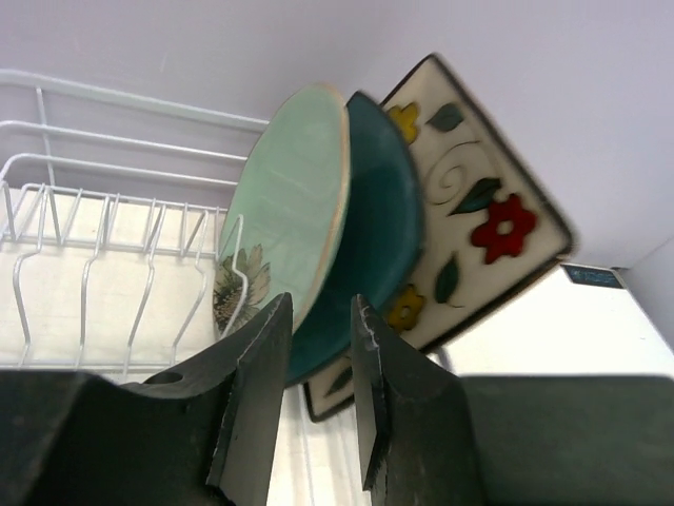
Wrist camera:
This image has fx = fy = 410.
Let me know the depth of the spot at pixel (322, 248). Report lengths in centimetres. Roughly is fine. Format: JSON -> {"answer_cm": 21}
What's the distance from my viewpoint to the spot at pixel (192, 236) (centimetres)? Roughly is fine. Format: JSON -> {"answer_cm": 38}
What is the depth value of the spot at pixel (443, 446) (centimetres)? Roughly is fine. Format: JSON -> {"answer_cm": 4}
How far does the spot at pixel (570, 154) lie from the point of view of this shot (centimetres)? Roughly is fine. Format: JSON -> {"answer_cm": 45}
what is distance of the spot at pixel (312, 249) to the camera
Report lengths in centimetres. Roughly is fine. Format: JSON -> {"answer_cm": 22}
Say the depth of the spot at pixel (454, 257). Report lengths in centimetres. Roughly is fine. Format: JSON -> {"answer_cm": 25}
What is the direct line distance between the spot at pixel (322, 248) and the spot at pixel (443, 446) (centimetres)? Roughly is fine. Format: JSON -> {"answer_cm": 17}
